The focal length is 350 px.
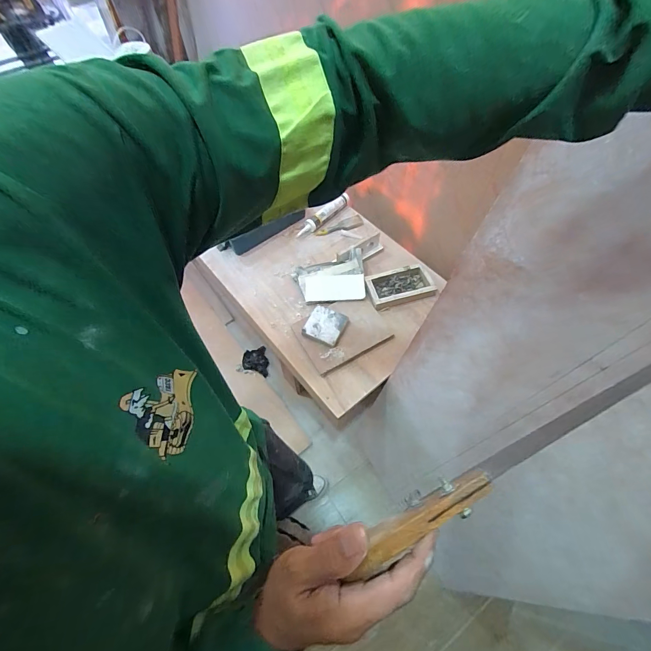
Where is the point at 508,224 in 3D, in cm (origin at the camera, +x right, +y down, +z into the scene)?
(27.3, -15.0, 51.8)

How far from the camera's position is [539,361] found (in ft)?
1.813

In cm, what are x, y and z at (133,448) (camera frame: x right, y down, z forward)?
(-12.7, 8.1, 22.8)

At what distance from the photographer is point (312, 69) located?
0.245m

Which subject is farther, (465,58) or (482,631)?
(482,631)

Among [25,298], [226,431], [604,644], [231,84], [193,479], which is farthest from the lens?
[604,644]

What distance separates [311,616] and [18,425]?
231 millimetres

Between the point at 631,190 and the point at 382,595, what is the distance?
46.4 cm

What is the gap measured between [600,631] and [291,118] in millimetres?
1781

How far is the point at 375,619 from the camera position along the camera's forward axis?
0.243 meters

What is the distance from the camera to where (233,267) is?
1231 mm

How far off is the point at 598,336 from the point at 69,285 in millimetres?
568

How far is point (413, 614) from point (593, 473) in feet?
3.296

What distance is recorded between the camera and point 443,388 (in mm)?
801

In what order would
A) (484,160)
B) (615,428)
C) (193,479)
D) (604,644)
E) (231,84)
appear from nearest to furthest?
(231,84) < (193,479) < (615,428) < (484,160) < (604,644)

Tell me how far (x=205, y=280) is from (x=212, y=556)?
1.611 meters

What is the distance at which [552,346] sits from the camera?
1.707 ft

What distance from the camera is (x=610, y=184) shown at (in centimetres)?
39.0

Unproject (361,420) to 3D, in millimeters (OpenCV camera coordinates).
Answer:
(148, 396, 1446)

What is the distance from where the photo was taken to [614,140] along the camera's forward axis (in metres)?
0.370

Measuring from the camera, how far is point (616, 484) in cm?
51.9

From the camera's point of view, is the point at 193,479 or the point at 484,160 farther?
the point at 484,160

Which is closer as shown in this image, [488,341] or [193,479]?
[193,479]
